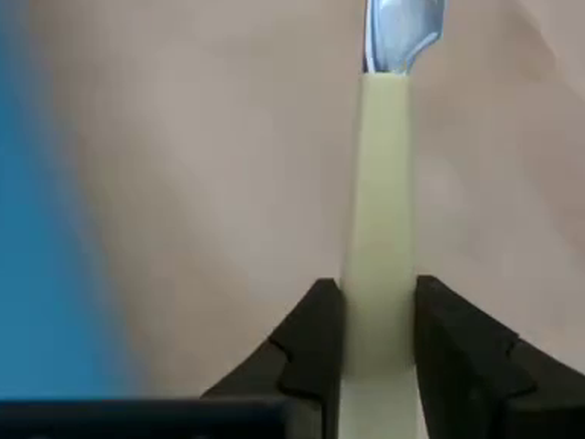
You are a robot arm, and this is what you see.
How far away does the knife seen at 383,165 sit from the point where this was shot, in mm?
The knife seen at 383,165 sits about 104 millimetres away.

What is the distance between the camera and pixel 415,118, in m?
It's 0.235 metres away.

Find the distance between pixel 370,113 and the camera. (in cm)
Close to 10.6 centimetres.

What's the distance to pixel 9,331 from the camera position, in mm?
It's roughly 225 millimetres from the lens.

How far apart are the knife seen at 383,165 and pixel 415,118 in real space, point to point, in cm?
~14.1 centimetres

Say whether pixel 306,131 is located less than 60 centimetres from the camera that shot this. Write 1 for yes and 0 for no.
1

